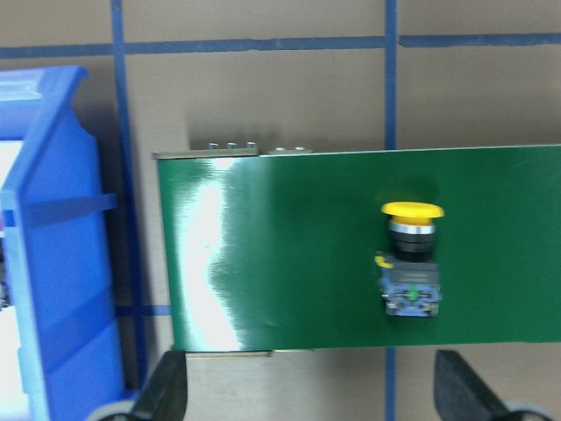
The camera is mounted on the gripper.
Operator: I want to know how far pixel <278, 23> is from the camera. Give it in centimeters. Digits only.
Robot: 35.4
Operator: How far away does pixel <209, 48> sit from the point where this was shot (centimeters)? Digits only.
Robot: 35.7
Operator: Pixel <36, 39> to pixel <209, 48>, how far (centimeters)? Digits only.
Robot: 15.6
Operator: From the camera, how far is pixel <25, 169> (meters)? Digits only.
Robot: 0.249
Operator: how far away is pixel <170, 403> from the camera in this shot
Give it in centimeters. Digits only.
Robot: 12.4
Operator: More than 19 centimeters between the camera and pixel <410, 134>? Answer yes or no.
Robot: Yes
